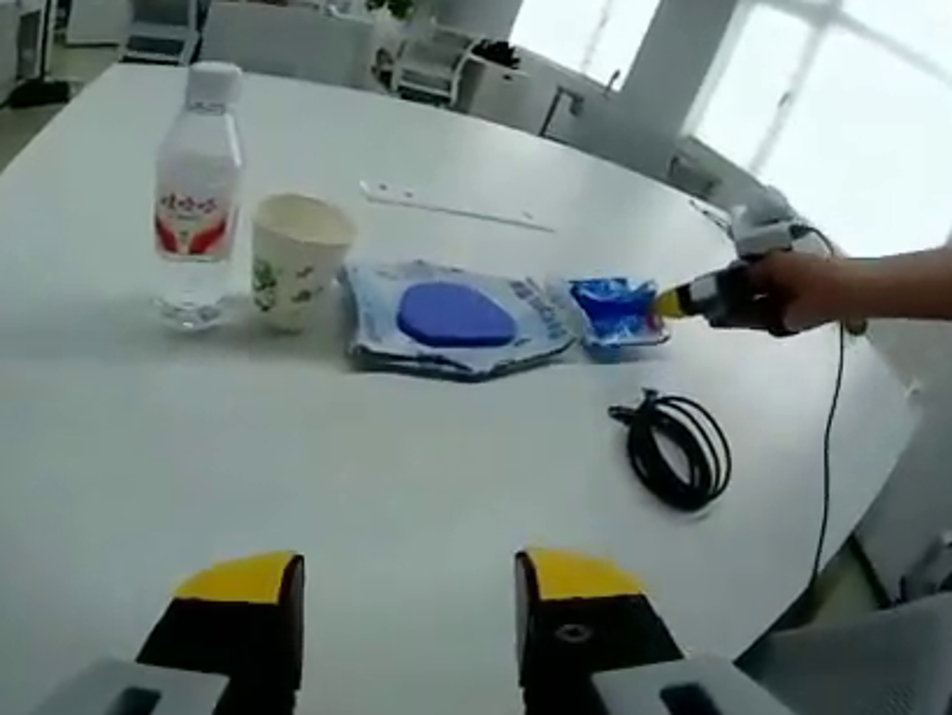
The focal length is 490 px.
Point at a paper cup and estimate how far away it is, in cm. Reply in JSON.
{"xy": [300, 270], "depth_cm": 31.1}
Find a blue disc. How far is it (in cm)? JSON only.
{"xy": [440, 312], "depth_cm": 40.4}
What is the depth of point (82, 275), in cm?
31.9
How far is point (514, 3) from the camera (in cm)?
388.6
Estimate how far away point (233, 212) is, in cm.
27.7
